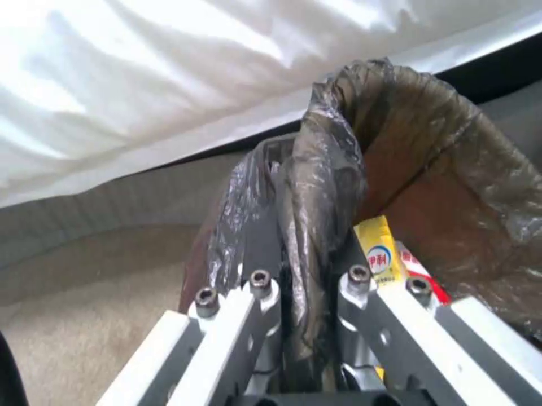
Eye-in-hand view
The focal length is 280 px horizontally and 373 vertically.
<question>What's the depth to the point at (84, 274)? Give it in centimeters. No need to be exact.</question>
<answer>64</answer>
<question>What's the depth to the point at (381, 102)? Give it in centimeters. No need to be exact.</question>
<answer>18</answer>
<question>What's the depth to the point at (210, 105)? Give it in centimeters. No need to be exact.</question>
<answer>30</answer>
